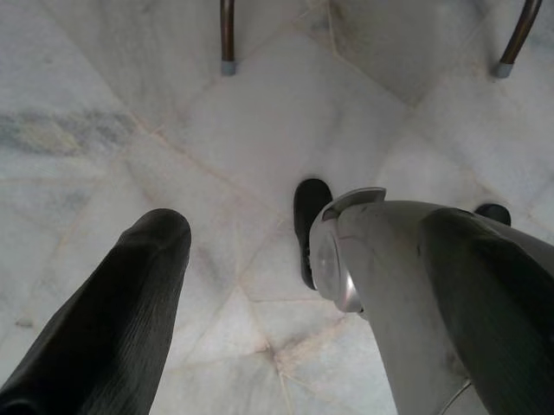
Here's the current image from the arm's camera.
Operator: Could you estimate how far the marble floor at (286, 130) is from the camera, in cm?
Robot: Along the camera's viewing axis, the marble floor at (286, 130) is 57.9 cm out.
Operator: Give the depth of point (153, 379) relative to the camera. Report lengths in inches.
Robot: The depth of point (153, 379) is 2.9 in.
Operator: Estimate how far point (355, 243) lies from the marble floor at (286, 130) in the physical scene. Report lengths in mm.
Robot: The actual distance between the marble floor at (286, 130) and point (355, 243) is close to 393 mm.
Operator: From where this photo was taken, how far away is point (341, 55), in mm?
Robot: The estimated depth of point (341, 55) from the camera is 571 mm.
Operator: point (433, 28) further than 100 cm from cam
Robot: No.
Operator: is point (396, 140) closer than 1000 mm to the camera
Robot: Yes.
